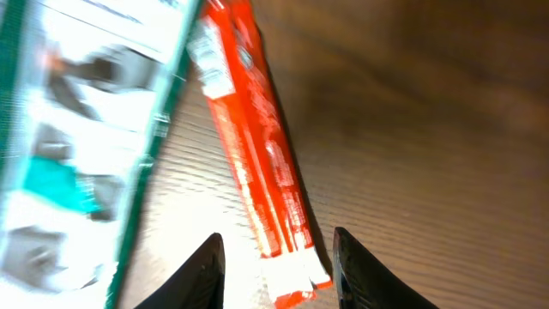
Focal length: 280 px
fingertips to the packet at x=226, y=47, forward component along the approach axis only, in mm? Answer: Roughly 57 millimeters ahead of the tips.
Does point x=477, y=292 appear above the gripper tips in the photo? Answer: No.
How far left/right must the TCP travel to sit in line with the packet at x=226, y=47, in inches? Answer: 0.8 inches to the left, roughly.
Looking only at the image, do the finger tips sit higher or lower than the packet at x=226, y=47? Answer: The finger tips are lower in the image.
